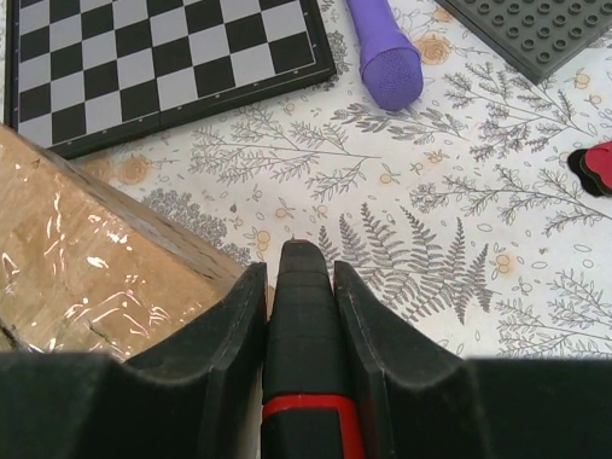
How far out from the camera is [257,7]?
16.66 inches

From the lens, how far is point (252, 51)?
0.410 metres

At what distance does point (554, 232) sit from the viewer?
33.9 centimetres

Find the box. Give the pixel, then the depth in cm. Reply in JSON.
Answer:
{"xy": [29, 245], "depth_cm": 16.4}

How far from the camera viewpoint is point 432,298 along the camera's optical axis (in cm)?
34.3

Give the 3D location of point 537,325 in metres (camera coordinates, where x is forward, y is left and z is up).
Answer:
(0.324, -0.158, -0.065)

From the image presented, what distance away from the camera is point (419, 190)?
0.367 metres

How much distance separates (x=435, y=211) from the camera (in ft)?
1.181

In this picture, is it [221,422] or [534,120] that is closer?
[221,422]

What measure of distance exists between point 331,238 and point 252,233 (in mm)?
64

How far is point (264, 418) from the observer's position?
87 millimetres

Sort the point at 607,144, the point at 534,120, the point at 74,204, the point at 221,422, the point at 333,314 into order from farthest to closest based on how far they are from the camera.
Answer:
the point at 534,120, the point at 607,144, the point at 74,204, the point at 333,314, the point at 221,422

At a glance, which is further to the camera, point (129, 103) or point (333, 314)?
point (129, 103)

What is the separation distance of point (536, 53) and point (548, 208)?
0.120 m

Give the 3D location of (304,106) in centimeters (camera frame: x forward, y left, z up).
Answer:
(40.8, 0.1, 10.6)

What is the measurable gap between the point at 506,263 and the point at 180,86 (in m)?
0.306

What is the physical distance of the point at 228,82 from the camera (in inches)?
16.00

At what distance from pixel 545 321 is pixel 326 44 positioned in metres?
0.274
